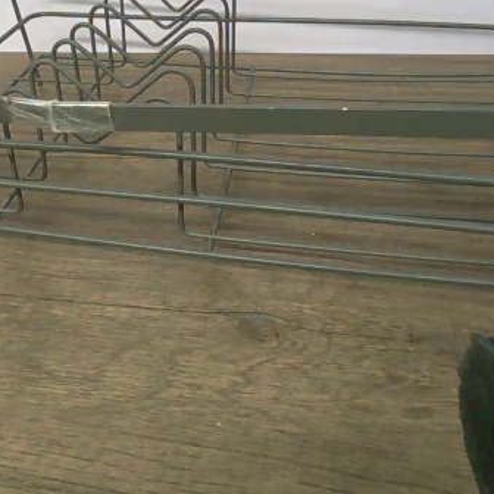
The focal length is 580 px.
How far is the dish rack near (297, 180) displaced sideways from the gripper fingers? Measure in meters.
Roughly 0.063 metres right for the dish rack near (297, 180).
What forward advance puts the fingertips level with the dish rack near (297, 180)? Measure in meters.
0.231 metres forward.
